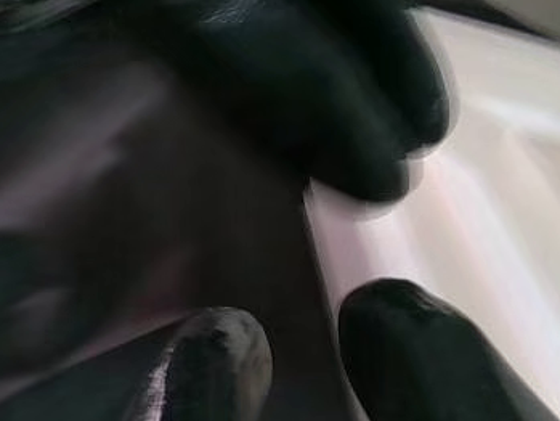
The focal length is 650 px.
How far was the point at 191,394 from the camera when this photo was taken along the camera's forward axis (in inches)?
2.67

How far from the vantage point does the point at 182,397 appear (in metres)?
0.07

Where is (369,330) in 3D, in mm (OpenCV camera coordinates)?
(12, 16, 88)

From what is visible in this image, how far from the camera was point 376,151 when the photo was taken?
11.3 cm

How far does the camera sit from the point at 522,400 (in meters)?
0.07

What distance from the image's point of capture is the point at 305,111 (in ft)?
0.36

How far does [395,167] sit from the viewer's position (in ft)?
0.38

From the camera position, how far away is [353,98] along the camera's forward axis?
113 millimetres

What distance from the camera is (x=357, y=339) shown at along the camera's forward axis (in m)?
0.09

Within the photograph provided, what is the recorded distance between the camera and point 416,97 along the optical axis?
0.12m
